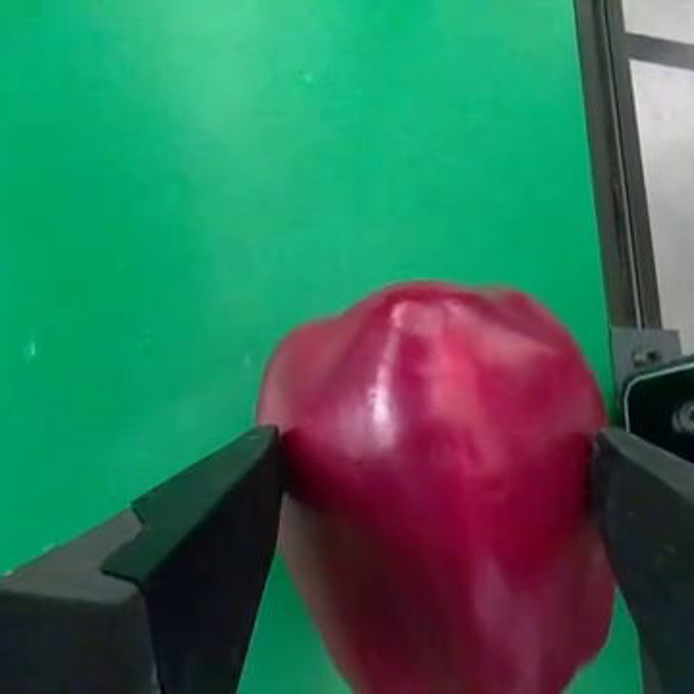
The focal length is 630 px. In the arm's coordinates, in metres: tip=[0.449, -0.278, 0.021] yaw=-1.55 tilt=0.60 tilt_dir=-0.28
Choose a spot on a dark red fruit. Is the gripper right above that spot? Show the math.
Dark red fruit: at (438, 473)
Where the gripper would land: (443, 462)
Error right in the image ≈ -0.006 m
Error up in the image ≈ -0.002 m
Image right, in the arm's axes = (cos(yaw), sin(yaw)) = (cos(-1.55), sin(-1.55)) = (0.021, -1.000)
Image up, in the arm's axes = (-sin(yaw), cos(yaw)) = (1.000, 0.021)
Move = error right × image right + error up × image up = -0.006 × (0.021, -1.000) + (-0.002) × (1.000, 0.021) = (-0.002, 0.006) m
Target = tip + move = (0.449, -0.278) + (-0.002, 0.006) = (0.447, -0.272) m
Distance to move = √((-0.002)² + 0.006²) = 0.006 m
Lined up (within 0.02 m)? 0.006 < 0.02, so yes
